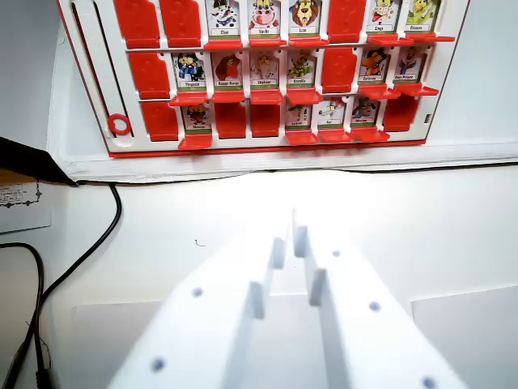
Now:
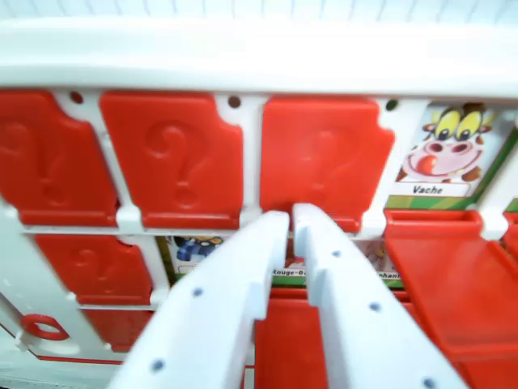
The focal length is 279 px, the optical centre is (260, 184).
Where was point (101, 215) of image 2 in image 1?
[154, 40]
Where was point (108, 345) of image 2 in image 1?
[149, 135]
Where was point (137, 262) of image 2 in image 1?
[164, 68]
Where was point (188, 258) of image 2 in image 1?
[183, 76]
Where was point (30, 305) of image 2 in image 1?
[115, 105]
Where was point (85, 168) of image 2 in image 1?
[151, 18]
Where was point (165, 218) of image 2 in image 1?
[175, 40]
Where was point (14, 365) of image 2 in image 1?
[91, 168]
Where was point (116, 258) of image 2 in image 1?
[157, 66]
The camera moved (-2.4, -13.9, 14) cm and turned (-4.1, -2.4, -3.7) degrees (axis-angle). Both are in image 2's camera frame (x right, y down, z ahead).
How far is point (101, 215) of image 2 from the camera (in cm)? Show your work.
Match in image 1: (154, 40)
Lens distortion: small
Without the rotation = (154, 40) rotated by (4.1, 2.4, 3.7) degrees = (173, 10)
Parallax in y = 10 − 215 = -205 px
Pixels from centre = 10 − 184 = -174 px
Depth = (focal length × move down − pixels from centre × move ahead) / parallax = (279 × (-13.9) − (-174) × 14) / (-205) = (-3878.1 − (-2436)) / (-205) = -1442.1 / (-205) = 7.0 cm
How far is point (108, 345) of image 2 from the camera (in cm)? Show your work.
Match in image 1: (149, 135)
Lens distortion: small
Without the rotation = (149, 135) rotated by (4.1, 2.4, 3.7) degrees = (165, 108)
Parallax in y = 108 − 345 = -237 px
Pixels from centre = 108 − 184 = -76 px
Depth = (focal length × move down − pixels from centre × move ahead) / parallax = (279 × (-13.9) − (-76) × 14) / (-237) = (-3878.1 − (-1064)) / (-237) = -2814.1 / (-237) = 11.9 cm
